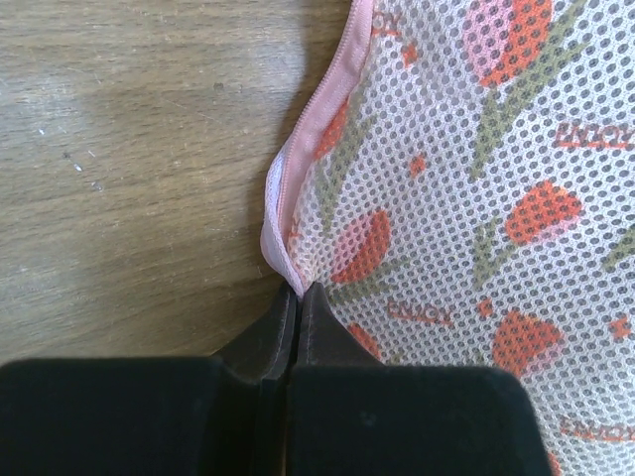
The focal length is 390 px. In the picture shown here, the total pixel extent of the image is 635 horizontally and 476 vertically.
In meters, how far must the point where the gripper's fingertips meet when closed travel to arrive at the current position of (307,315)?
0.043

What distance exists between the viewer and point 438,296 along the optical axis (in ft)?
0.443

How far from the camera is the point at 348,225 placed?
5.35 inches

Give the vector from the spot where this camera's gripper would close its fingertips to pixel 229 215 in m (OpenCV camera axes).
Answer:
(-0.025, -0.028, -0.014)

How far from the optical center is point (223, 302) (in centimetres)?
14.4

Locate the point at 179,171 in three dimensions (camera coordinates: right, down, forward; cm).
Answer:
(-4.5, -2.3, 12.4)

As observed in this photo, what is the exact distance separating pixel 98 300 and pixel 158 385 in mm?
112

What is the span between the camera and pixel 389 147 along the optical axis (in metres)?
0.127

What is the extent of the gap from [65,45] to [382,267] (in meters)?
0.115

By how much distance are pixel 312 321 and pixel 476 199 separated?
0.223 ft

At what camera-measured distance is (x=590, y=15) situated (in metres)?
0.108

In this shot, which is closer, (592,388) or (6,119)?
(6,119)

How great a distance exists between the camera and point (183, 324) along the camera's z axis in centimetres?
14.1

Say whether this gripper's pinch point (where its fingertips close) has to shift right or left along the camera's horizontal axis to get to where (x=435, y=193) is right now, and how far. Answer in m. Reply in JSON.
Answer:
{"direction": "right", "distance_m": 0.044}

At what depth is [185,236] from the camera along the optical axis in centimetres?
13.2

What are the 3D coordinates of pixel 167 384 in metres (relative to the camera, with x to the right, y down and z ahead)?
(-0.013, 0.012, 0.033)

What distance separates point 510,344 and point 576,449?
4.3 centimetres

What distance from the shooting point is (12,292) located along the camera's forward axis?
118 millimetres

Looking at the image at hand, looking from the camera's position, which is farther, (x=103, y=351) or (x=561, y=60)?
(x=103, y=351)

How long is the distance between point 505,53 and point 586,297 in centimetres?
8.1

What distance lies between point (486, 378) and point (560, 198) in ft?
0.362

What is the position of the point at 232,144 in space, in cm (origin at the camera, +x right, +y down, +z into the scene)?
(-2.9, -3.3, 12.8)

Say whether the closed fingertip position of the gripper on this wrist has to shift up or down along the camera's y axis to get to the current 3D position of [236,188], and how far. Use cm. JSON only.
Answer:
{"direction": "up", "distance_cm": 3.7}

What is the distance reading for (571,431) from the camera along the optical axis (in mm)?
132
